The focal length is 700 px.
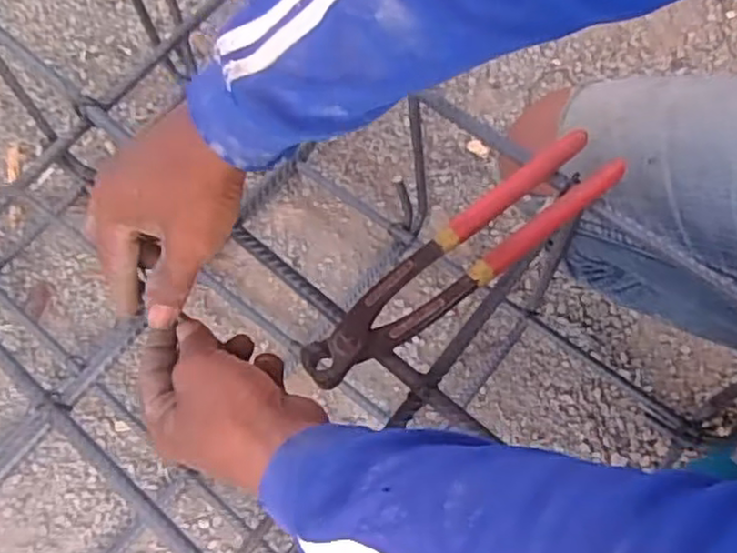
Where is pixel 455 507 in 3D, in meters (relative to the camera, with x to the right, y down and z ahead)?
(0.032, 0.084, 0.255)

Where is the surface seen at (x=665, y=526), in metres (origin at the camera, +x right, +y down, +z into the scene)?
(0.089, 0.075, 0.208)

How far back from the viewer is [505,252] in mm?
405

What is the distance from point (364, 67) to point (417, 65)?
0.025m

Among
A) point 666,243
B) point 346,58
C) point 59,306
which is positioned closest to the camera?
point 346,58

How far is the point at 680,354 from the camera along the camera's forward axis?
2.281 ft

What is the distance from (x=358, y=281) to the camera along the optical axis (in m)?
0.743

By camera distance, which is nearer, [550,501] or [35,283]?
[550,501]

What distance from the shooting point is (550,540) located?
221 millimetres

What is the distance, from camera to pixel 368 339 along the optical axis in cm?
39.5

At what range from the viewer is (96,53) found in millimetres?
888

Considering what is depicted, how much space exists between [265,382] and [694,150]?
32.6cm

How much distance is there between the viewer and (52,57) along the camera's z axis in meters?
0.896

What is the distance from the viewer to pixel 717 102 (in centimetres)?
47.7

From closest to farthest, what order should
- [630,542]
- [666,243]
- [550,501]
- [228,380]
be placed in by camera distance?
1. [630,542]
2. [550,501]
3. [228,380]
4. [666,243]

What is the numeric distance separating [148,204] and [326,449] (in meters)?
0.166

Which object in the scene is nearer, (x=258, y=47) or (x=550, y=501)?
(x=550, y=501)

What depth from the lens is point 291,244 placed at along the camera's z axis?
764 millimetres

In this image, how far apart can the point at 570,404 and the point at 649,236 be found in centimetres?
24.6

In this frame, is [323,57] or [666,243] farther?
[666,243]

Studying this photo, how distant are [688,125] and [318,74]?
28.5 centimetres

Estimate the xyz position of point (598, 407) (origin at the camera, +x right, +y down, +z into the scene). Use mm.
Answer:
(222, 126, 674)

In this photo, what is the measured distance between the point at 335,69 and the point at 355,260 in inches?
17.17
